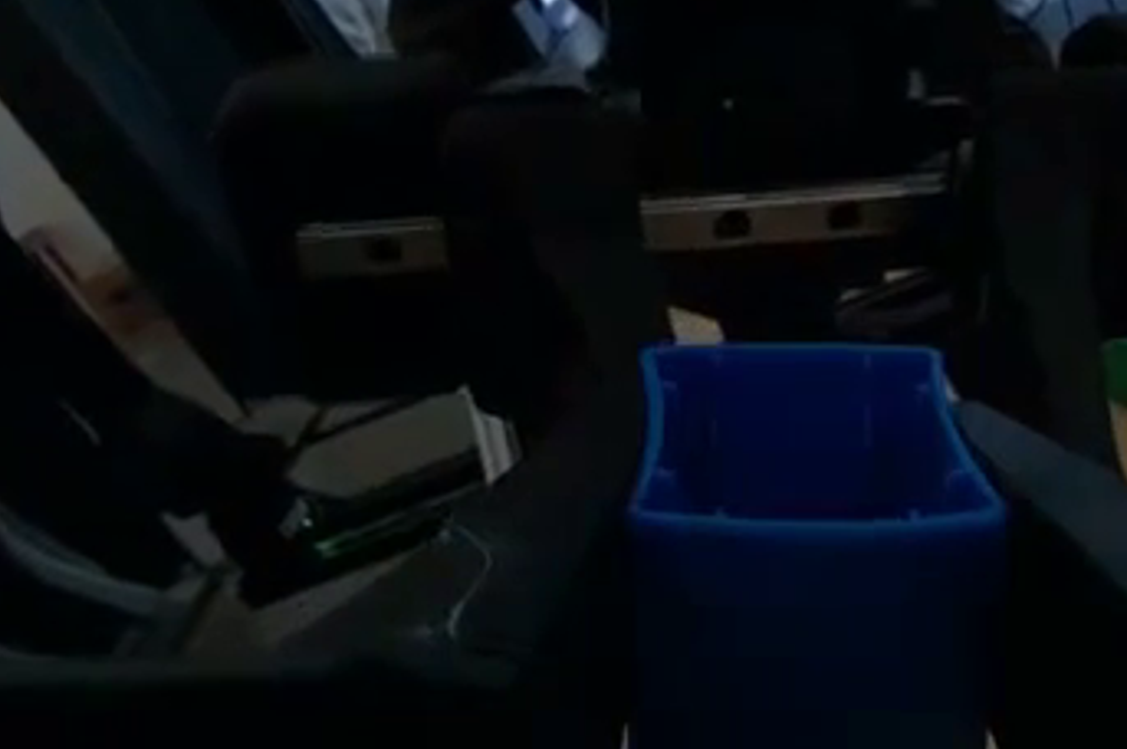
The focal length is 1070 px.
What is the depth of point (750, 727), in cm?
8.6
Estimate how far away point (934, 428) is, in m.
0.103
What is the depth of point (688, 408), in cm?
10.8
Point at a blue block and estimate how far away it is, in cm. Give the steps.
Location: (816, 691)
Edges: (639, 592), (1000, 592)
Size in pixels = 1000 − 639 = 361 px
Actual size ≈ 2.9 cm
Distance = focal length × actual size / size in pixels = 1070 × 2.9 / 361 = 8.6 cm
